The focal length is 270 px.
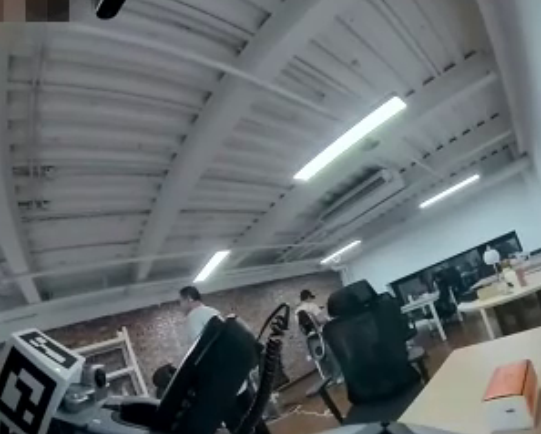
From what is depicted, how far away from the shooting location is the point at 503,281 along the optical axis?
1443mm

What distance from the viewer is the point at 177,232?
166.16 inches

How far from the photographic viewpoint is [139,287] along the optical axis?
4.847m

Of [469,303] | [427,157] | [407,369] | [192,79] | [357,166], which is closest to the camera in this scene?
[407,369]

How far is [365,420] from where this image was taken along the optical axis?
3.579 feet

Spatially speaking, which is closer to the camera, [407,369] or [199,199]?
[407,369]

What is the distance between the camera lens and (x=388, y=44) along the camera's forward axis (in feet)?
7.045

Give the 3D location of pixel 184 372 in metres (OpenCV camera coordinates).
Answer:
(-0.081, 0.125, 0.224)

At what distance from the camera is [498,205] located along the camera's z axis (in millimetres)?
3417

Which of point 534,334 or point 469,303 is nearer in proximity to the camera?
point 534,334

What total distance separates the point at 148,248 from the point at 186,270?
1589 mm

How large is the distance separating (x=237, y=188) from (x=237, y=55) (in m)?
1.876

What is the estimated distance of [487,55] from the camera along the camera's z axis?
208.6 cm

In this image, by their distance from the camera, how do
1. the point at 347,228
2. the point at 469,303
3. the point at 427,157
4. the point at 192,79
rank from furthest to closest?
the point at 347,228, the point at 427,157, the point at 192,79, the point at 469,303

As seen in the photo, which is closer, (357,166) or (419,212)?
(357,166)

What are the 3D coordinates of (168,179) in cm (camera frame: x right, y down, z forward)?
(-104.1, -39.3, 305.8)

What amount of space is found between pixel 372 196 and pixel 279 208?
4.544ft

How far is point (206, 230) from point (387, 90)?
3147 mm

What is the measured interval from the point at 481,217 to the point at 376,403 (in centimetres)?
380.6

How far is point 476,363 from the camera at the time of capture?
58.1 cm

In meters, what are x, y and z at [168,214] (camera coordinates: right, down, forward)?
(-1.116, -0.053, 3.261)

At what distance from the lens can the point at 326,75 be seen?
2410 millimetres

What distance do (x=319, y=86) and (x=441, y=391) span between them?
2.572 m
